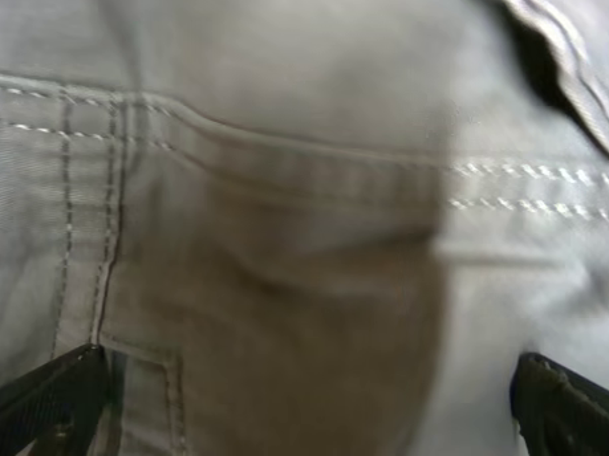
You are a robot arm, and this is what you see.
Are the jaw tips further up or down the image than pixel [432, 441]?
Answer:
up
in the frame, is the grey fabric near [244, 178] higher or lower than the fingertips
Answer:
higher
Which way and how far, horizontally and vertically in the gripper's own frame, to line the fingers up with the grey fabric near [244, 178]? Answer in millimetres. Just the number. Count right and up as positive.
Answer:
-15, 36
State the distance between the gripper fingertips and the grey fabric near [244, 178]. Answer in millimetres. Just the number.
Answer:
46
